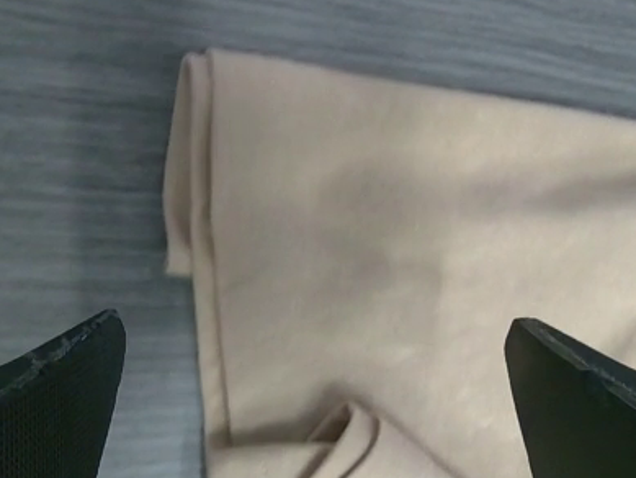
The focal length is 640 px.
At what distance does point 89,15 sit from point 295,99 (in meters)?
0.054

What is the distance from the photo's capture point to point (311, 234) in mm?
179

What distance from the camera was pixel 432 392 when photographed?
0.199m

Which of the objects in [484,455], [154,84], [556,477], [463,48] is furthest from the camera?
[484,455]

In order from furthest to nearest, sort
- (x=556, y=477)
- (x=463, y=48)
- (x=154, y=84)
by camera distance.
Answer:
(x=463, y=48)
(x=154, y=84)
(x=556, y=477)

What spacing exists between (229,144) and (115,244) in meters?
0.039

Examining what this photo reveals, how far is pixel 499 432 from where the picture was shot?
0.209 meters

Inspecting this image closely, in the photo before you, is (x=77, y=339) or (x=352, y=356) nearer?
(x=77, y=339)

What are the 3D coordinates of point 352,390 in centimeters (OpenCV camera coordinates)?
(1.0, 4.5, 19.1)

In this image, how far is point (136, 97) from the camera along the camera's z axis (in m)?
0.161

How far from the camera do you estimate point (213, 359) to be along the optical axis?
179 mm

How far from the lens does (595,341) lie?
213 millimetres

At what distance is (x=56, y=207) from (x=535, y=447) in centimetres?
12.5

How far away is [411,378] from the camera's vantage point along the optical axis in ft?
0.644

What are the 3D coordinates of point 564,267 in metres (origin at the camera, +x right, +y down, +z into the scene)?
(0.080, 0.009, 0.204)

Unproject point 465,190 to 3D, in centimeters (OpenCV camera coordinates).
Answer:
(4.4, -1.4, 19.0)

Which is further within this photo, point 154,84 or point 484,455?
point 484,455

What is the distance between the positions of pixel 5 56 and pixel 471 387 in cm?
16.0

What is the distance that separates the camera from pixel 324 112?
0.174 m

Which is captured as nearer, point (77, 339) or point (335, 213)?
point (77, 339)

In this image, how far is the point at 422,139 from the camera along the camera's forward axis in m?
0.183

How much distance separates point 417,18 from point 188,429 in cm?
13.1

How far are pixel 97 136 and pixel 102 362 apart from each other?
57mm
